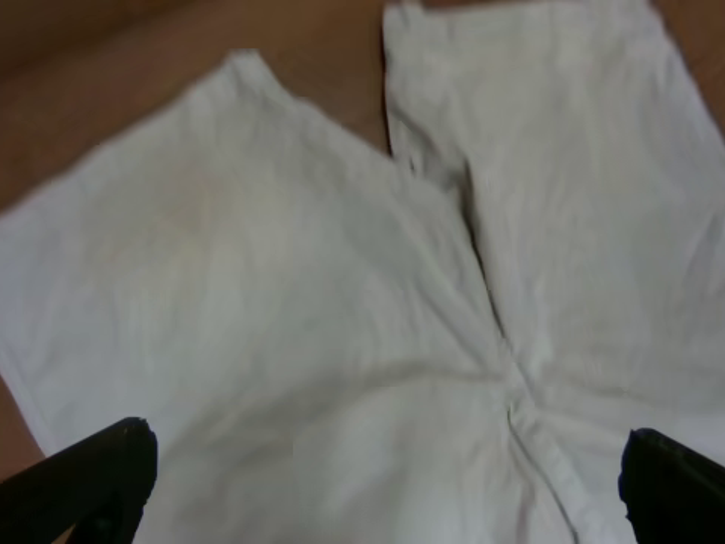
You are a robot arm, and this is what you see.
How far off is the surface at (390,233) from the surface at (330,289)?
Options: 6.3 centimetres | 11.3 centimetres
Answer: 6.3 centimetres
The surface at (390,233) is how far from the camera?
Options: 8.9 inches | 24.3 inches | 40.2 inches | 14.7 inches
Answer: 14.7 inches
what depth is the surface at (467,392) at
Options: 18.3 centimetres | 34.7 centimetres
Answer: 34.7 centimetres
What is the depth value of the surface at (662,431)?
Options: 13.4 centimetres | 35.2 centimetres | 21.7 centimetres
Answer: 35.2 centimetres
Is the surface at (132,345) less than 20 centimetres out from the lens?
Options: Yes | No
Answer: No
